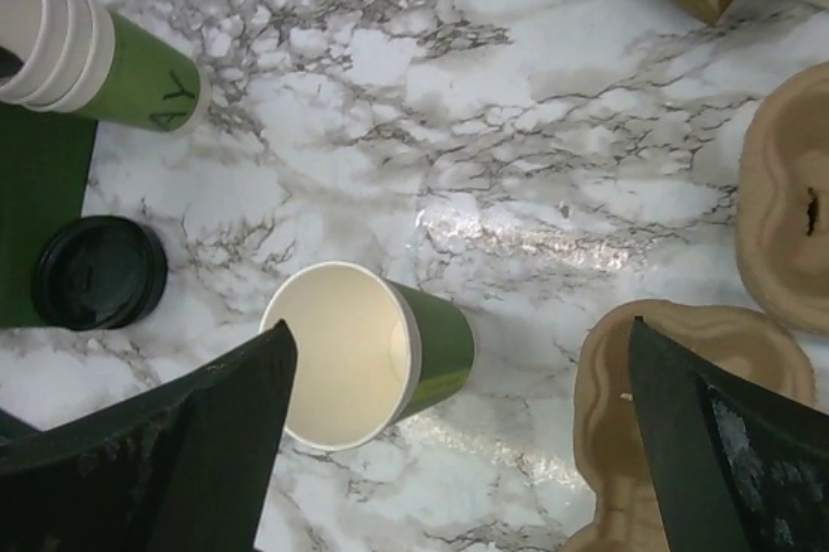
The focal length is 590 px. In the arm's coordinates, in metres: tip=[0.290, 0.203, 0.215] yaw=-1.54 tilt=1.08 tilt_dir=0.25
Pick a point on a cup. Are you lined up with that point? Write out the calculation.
Cup: at (35, 20)
Spot straight below the gripper: (594, 352)
Offset right in the image: about -0.311 m
Offset up in the image: about 0.205 m
Image right, in the arm's axes = (cos(yaw), sin(yaw)) = (cos(-1.54), sin(-1.54)) = (0.031, -1.000)
Image up, in the arm's axes = (-sin(yaw), cos(yaw)) = (1.000, 0.031)
Move = offset right * image right + offset up * image up = -0.311 * (0.031, -1.000) + 0.205 * (1.000, 0.031) = (0.195, 0.317) m
Target = tip + move = (0.290, 0.203) + (0.195, 0.317) = (0.485, 0.520) m
Distance to move = sqrt(0.195^2 + 0.317^2) = 0.372 m
Lined up (within 0.02 m)? 0.372 >= 0.02, so no
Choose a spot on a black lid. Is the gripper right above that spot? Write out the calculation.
Black lid: at (101, 270)
Spot straight below the gripper: (594, 352)
Offset right in the image: about -0.393 m
Offset up in the image: about 0.072 m
Image right, in the arm's axes = (cos(yaw), sin(yaw)) = (cos(-1.54), sin(-1.54)) = (0.031, -1.000)
Image up, in the arm's axes = (-sin(yaw), cos(yaw)) = (1.000, 0.031)
Move = offset right * image right + offset up * image up = -0.393 * (0.031, -1.000) + 0.072 * (1.000, 0.031) = (0.060, 0.395) m
Target = tip + move = (0.290, 0.203) + (0.060, 0.395) = (0.350, 0.598) m
Distance to move = sqrt(0.060^2 + 0.395^2) = 0.400 m
Lined up (within 0.02 m)? 0.400 >= 0.02, so no
